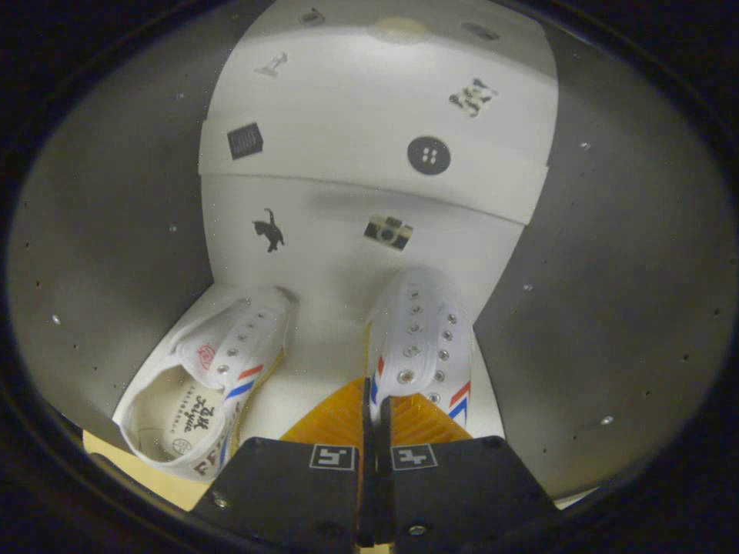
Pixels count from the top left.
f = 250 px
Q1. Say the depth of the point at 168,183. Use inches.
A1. It's roughly 6.4 in from the lens.

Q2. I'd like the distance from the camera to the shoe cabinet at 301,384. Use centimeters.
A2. That's 18.6 cm.

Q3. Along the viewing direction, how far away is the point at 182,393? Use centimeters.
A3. About 13.8 cm from the camera.

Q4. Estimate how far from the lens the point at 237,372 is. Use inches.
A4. Maybe 5.5 in.

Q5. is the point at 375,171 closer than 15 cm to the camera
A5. no

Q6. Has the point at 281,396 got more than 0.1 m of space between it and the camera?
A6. yes

